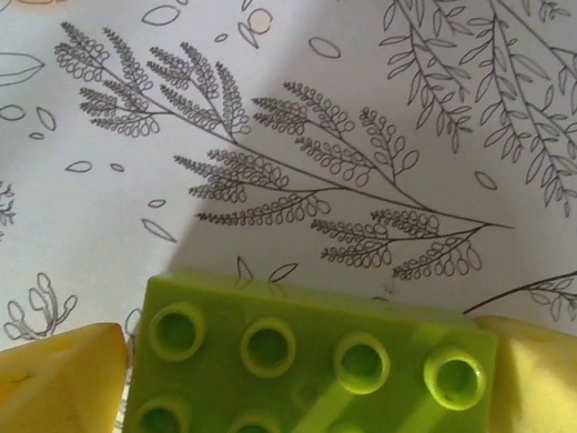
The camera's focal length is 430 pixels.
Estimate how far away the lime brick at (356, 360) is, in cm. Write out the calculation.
True size ≈ 6.4 cm
Endpoints: (135, 360), (495, 360)
Apparent size = 495 - 135 = 360 px
Depth = focal length * true size / apparent size = 430 * 6.4 / 360 = 7.6 cm
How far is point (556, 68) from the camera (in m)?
0.098
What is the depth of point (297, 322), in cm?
7.5
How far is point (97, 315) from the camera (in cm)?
9.7
